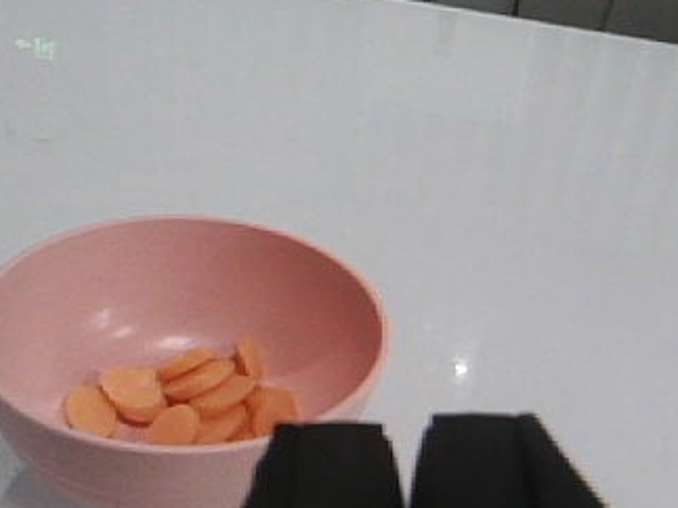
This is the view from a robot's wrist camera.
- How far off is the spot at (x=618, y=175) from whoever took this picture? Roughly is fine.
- 25in
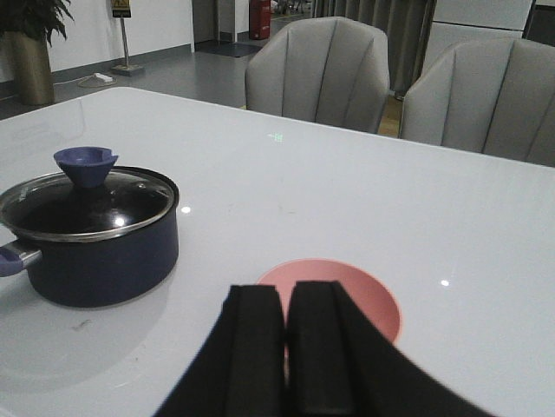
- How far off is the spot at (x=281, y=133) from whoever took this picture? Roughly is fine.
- 36in
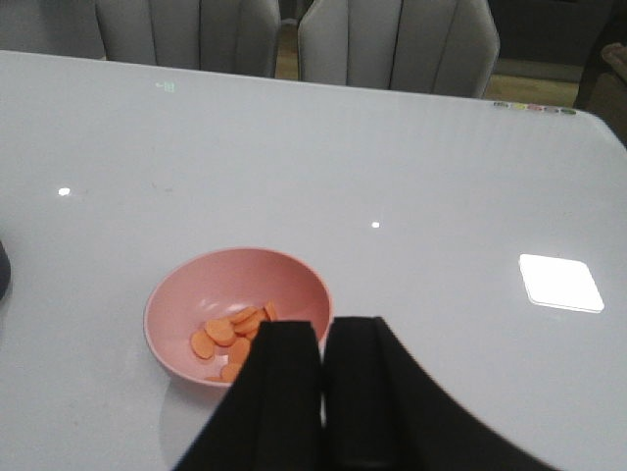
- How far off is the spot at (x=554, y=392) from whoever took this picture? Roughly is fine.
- 15in
